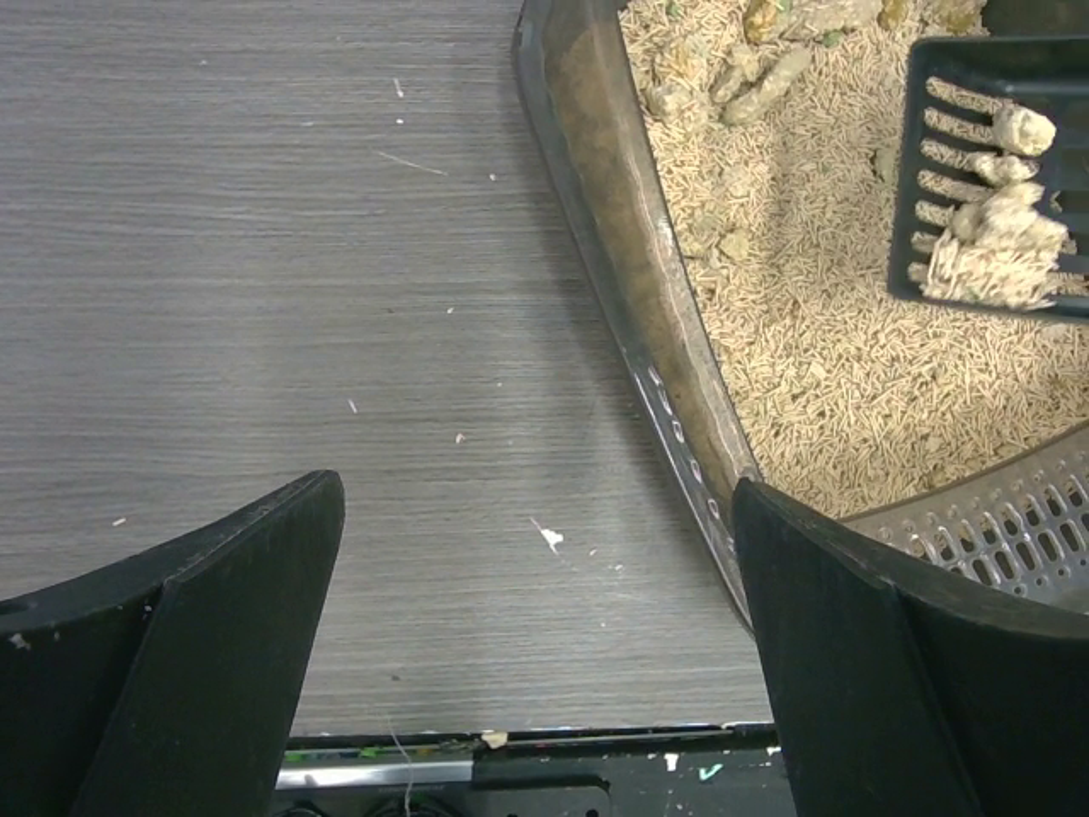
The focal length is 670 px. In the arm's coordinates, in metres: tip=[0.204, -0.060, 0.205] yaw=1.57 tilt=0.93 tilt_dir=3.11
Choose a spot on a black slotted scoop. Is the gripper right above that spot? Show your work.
Black slotted scoop: at (962, 77)
Where the gripper would land: (519, 464)
Error right in the picture ≈ 0.152 m
Error up in the picture ≈ 0.140 m
Picture right, in the arm's axes = (cos(yaw), sin(yaw)) = (cos(1.57), sin(1.57)) = (0.001, 1.000)
Picture up, in the arm's axes = (-sin(yaw), cos(yaw)) = (-1.000, 0.001)
Move = error right * picture right + error up * picture up = 0.152 * (0.001, 1.000) + 0.140 * (-1.000, 0.001) = (-0.140, 0.152) m
Target = tip + move = (0.204, -0.060) + (-0.140, 0.152) = (0.064, 0.092) m
Distance to move = sqrt((-0.140)^2 + 0.152^2) = 0.207 m
Lined up (within 0.02 m)? 0.207 >= 0.02, so no
